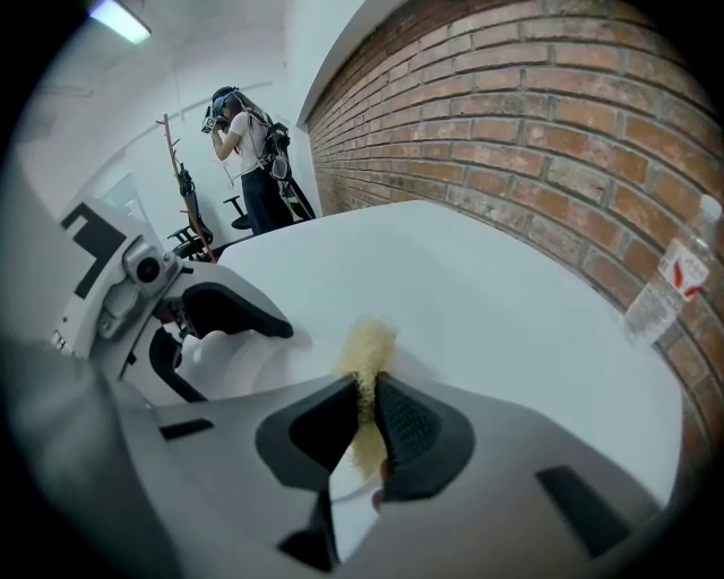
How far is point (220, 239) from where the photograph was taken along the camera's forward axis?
80.54 inches

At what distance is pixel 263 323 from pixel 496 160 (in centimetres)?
49.4

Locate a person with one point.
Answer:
(248, 141)

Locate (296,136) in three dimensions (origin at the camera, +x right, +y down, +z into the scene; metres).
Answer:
(-0.908, -1.945, 1.688)

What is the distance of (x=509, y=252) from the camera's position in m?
0.255

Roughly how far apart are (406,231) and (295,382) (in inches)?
12.27

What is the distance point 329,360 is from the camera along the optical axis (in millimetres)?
136

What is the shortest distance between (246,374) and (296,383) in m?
0.051

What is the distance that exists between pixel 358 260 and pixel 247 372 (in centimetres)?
19.7

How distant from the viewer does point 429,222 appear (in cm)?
36.5

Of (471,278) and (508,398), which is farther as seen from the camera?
(471,278)

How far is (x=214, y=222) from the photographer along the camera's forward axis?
6.190ft

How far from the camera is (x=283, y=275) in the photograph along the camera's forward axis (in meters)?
0.237

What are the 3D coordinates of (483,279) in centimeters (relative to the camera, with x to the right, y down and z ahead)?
(15.6, -0.9, 20.4)

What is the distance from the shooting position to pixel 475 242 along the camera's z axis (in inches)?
11.18

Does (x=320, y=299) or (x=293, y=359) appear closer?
(x=293, y=359)

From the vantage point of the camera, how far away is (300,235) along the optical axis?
0.347 meters

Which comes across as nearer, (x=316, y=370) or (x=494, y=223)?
(x=316, y=370)
